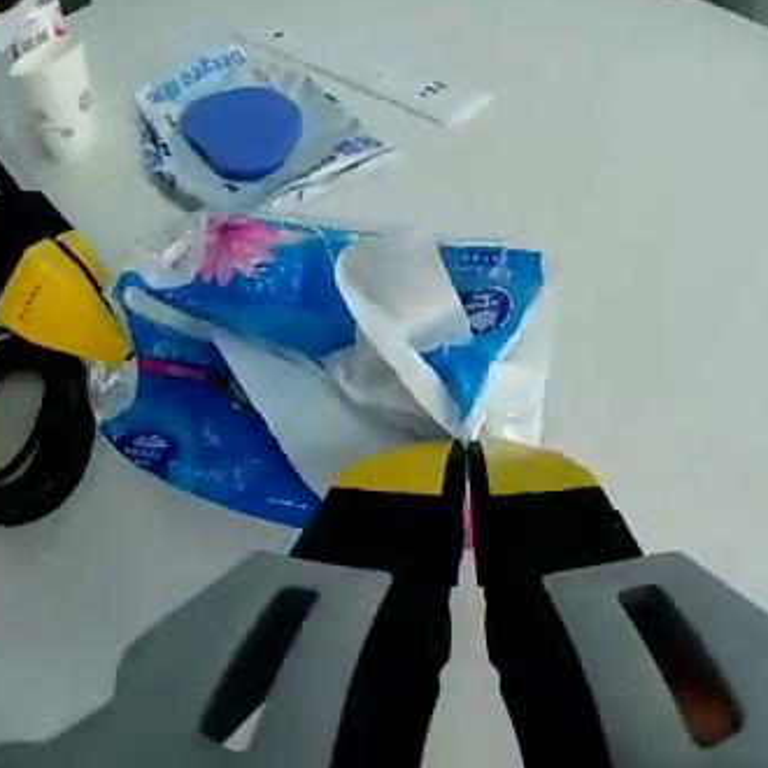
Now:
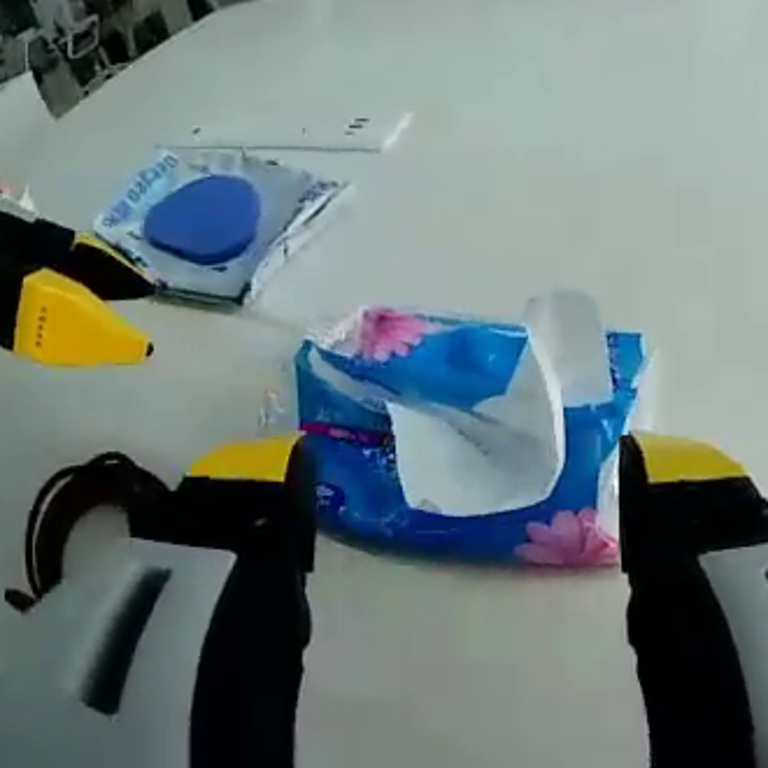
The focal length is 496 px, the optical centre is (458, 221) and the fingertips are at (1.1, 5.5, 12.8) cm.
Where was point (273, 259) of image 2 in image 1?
[284, 200]
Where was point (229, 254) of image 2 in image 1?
[247, 176]
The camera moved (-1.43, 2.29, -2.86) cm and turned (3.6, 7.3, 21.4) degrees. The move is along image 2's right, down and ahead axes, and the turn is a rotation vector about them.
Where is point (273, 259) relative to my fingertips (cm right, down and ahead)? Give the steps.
Match in image 1: (284, 200)
Lens distortion: small
Corrected for the turn = (284, 200) rotated by (-3.6, -7.3, -21.4) degrees = (221, 311)
Parallax in x = 221 - 273 = -52 px
Pixels from centre = 221 - 458 = -237 px
Depth = (focal length * move right - pixels from centre * move ahead) / parallax = (496 * (-1.43) - (-237) * (-2.86)) / (-52) = (-709.28 - 677.82) / (-52) = -1387.1 / (-52) = 26.7 cm
Right of the camera: about -10.5 cm
Down from the camera: about 2.1 cm
From the fingertips = (right, down, depth) - fingertips = (-10.5, 2.1, 26.7) - (1.1, 5.5, 12.8) = (-11.6, -3.4, 13.9) cm
Between the fingers? no
